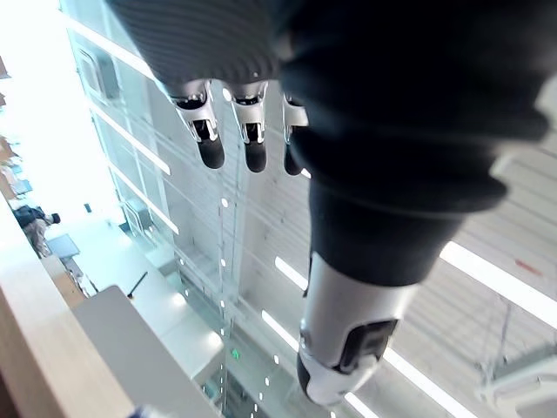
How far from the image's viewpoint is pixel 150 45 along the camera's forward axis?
0.06 metres

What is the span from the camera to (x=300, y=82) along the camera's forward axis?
0.05m

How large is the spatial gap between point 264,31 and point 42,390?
0.28 meters

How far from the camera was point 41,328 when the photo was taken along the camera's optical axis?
28.1cm

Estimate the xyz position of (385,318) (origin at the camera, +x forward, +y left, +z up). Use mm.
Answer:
(84, -32, -32)

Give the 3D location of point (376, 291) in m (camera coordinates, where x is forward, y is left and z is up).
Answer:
(0.077, -0.026, -0.022)

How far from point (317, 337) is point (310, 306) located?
0.040 feet

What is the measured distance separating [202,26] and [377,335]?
3.86 inches

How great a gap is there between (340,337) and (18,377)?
0.751ft

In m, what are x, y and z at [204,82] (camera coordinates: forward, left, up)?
(0.080, 0.025, 0.040)

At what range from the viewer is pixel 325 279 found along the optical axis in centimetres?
8.5

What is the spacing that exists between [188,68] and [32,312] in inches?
14.49

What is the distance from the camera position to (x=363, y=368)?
9.8 centimetres

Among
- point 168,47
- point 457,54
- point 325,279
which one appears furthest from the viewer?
point 325,279

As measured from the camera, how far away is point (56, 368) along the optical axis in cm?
24.3

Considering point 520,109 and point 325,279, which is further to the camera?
point 325,279

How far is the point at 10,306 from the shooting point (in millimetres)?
240

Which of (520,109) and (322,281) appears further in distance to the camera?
(322,281)

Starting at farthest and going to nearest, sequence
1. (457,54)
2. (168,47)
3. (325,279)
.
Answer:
(325,279) > (168,47) > (457,54)

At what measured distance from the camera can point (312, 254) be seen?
8.9cm

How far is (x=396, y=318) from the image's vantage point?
8.7 centimetres

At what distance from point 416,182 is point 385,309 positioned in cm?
5.0

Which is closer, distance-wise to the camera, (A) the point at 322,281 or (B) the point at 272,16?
(B) the point at 272,16
